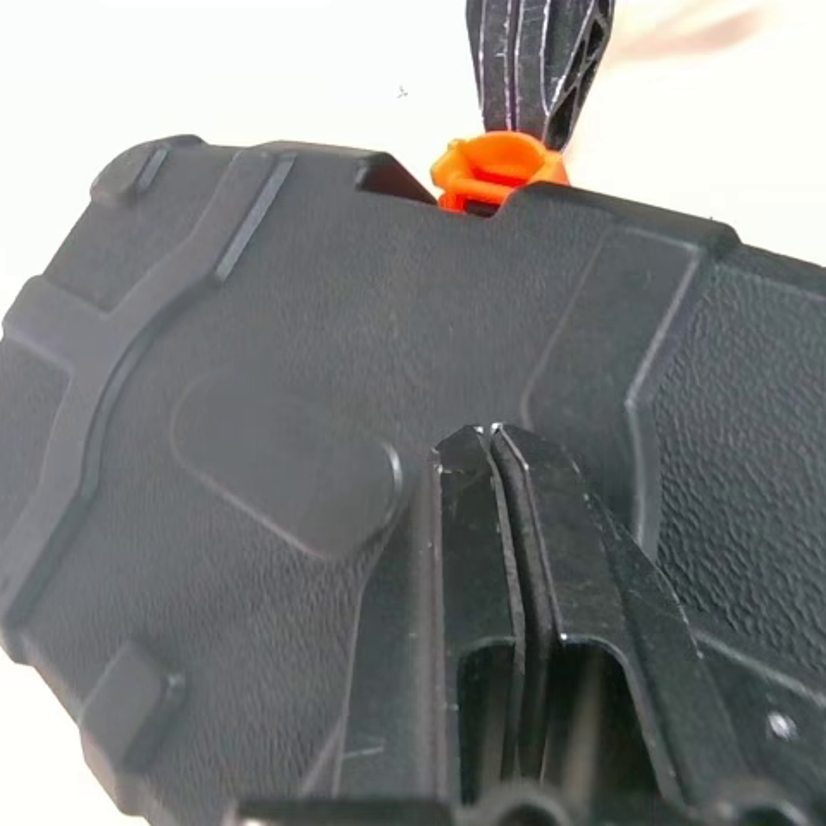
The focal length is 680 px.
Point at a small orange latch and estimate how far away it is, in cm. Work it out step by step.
Position in the image: (479, 171)
Edge pixels: (438, 186), (553, 151)
Size in pixels = sqrt((553 - 438)^2 + (186 - 151)^2) = 120 px
Actual size: about 2.5 cm
Depth = focal length * actual size / size in pixels = 680 * 2.5 / 120 = 14.2 cm
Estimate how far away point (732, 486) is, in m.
0.097
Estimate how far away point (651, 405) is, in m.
0.104
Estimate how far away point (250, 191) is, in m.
0.157
